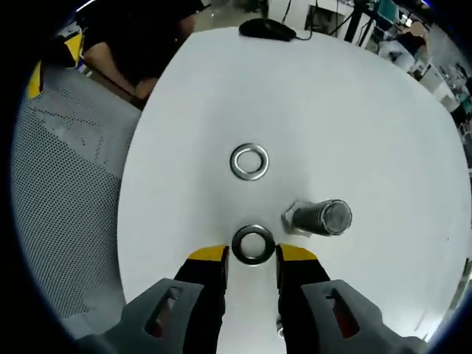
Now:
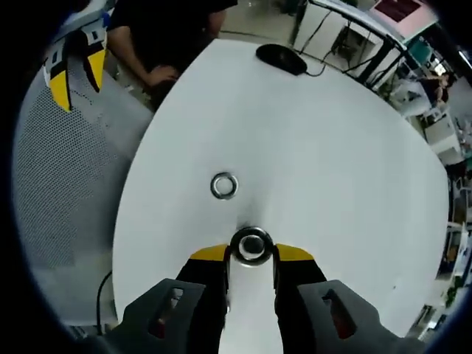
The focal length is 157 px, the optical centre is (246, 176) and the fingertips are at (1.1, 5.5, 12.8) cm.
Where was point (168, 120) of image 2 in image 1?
[159, 109]
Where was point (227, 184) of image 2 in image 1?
[252, 159]
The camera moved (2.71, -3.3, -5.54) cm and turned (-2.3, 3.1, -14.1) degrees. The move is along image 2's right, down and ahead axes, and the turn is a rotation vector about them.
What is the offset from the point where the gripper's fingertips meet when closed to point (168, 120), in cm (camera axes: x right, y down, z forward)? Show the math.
In image 1: (159, 109)
Lens distortion: too large to triangulate
Estimated depth ≈ 21.7 cm
Right of the camera ≈ -12.6 cm
Down from the camera ≈ -9.0 cm
Offset = (right, down, depth) - fingertips = (-12.6, -9.0, 21.7) - (1.1, 5.5, 12.8) = (-13.7, -14.5, 8.9) cm
Between the fingers? no
